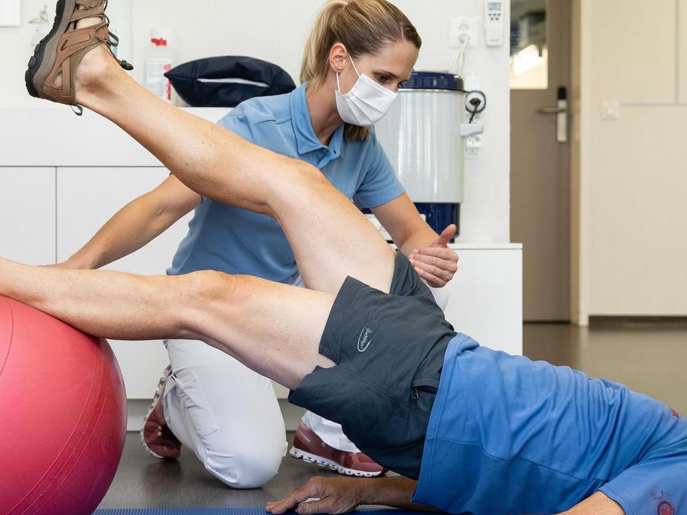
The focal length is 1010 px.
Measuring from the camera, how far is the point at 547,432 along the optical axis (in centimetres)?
166

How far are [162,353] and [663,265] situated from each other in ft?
13.3

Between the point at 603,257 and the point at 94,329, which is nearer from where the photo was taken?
the point at 94,329

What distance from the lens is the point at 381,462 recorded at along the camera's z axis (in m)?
1.71

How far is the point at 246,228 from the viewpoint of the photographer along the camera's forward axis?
236 centimetres

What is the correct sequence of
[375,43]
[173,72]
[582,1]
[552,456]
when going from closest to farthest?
[552,456] → [375,43] → [173,72] → [582,1]

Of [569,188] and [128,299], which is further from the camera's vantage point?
[569,188]

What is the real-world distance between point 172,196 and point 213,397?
52 centimetres

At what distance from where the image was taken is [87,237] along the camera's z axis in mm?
3097

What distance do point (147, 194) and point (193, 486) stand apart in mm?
712

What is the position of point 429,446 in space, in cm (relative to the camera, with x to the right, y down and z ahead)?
(14, 31, 164)

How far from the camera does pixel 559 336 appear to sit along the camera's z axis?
5565mm

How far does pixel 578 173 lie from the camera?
6.18 metres

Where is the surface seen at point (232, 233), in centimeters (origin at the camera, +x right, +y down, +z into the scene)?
(-26, -6, 237)

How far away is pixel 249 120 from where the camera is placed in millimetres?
2403

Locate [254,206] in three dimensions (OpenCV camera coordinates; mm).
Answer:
(-169, -96, 1893)

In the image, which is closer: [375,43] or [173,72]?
[375,43]

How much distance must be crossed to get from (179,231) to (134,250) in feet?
2.93

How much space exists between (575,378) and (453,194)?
1.70 metres

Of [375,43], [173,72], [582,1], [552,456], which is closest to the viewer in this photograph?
[552,456]

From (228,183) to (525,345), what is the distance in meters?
3.49

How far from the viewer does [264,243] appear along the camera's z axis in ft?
7.82

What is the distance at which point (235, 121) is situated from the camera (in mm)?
2429
